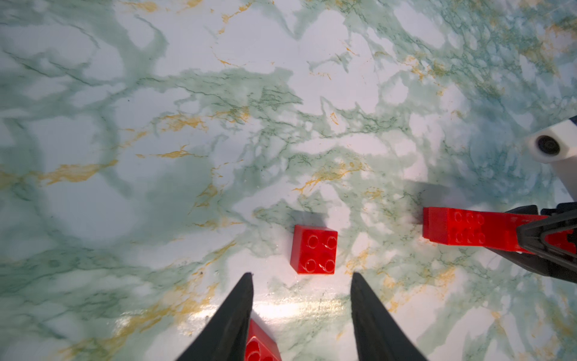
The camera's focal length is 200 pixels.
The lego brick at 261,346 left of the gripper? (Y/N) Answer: Y
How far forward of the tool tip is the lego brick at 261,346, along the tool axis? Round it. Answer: about 1 cm
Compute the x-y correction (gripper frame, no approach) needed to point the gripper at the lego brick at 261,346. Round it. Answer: left: 3 cm, down: 8 cm
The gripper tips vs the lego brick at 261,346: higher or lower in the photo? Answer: higher
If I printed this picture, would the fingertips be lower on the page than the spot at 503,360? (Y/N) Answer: N
